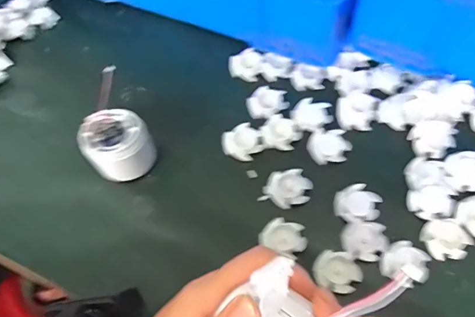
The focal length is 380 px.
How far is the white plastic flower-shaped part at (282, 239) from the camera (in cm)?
37.2
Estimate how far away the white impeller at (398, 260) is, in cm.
35.8
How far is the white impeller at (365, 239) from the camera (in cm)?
36.9
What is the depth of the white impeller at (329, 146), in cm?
41.7
